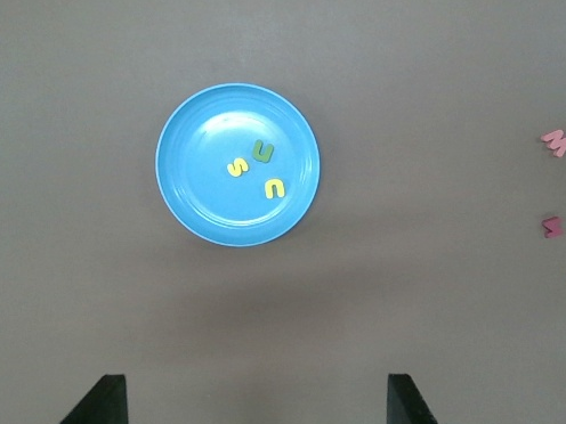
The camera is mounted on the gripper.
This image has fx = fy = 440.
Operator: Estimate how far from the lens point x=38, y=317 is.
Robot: approximately 59.0 centimetres
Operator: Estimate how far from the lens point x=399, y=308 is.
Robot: approximately 59.7 centimetres
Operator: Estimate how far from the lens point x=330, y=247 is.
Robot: approximately 58.0 centimetres
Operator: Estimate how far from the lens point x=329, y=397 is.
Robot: approximately 62.1 centimetres
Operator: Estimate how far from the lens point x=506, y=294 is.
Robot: approximately 59.6 centimetres
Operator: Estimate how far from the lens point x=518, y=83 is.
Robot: approximately 54.4 centimetres
